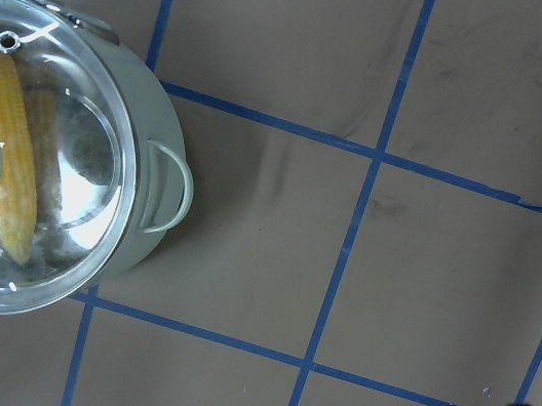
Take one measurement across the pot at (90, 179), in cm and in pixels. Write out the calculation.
Real size ≈ 21.1 cm
Opposite edges: (91, 17), (91, 284)
Apparent size = 284 - 17 = 267 px
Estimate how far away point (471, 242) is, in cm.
49.6
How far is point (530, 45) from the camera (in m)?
0.462
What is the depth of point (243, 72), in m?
0.468
